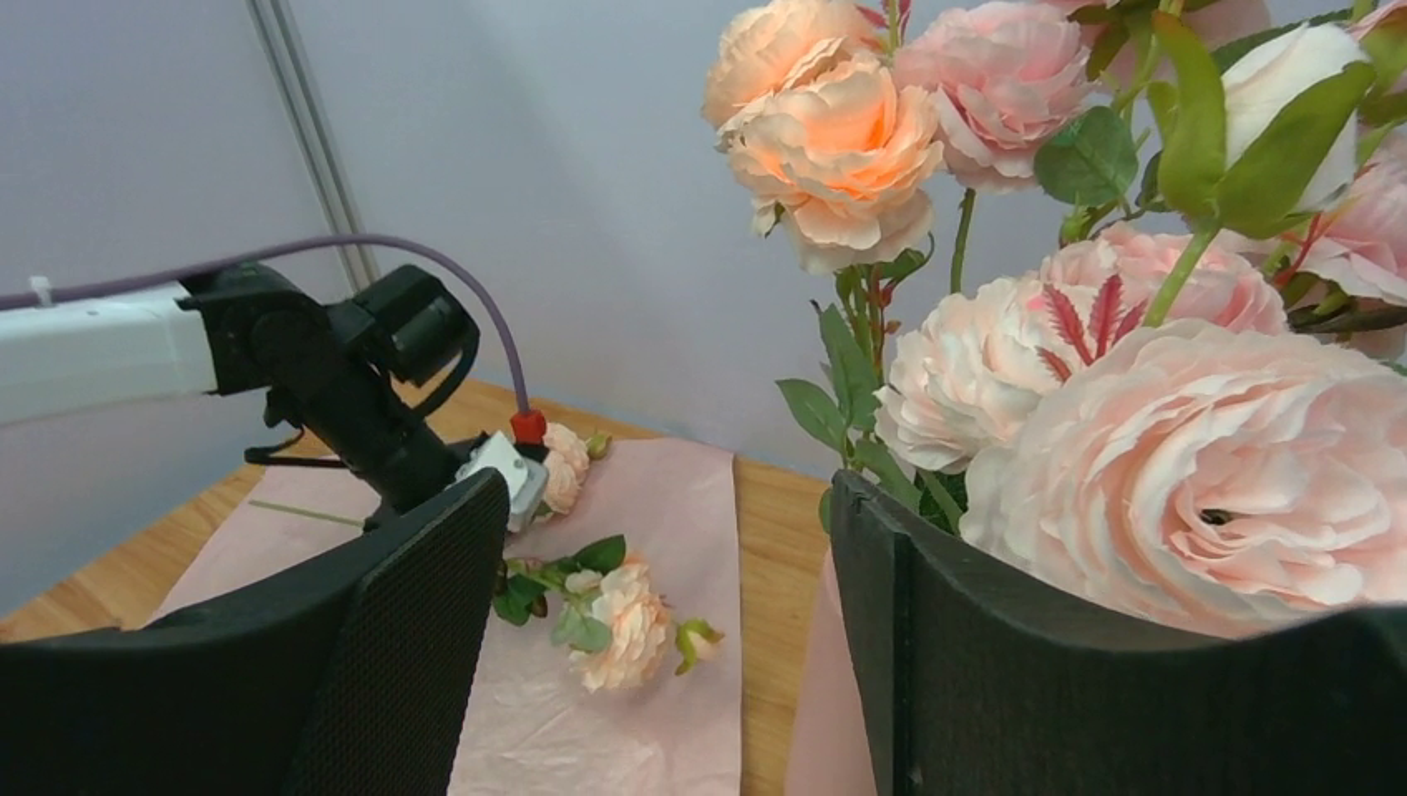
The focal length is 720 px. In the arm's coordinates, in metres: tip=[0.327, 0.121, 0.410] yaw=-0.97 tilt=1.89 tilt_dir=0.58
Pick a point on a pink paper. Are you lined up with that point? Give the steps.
Pink paper: pixel (559, 738)
Where the gripper would land, going straight down: below the picture
Gap right in the picture ≈ -0.110 m
Gap up in the picture ≈ 0.197 m
Picture right, in the arm's axes = (cos(yaw), sin(yaw)) = (cos(-0.97), sin(-0.97)) = (0.565, -0.825)
Picture up, in the arm's axes = (-sin(yaw), cos(yaw)) = (0.825, 0.565)
Move = gap right × picture right + gap up × picture up = -0.110 × (0.565, -0.825) + 0.197 × (0.825, 0.565) = (0.100, 0.202) m
New position = tip + move = (0.327, 0.121) + (0.100, 0.202) = (0.427, 0.323) m
Length of the move = √(0.100² + 0.202²) = 0.225 m
Lined up (within 0.02 m)? 0.225 ≥ 0.02, so no
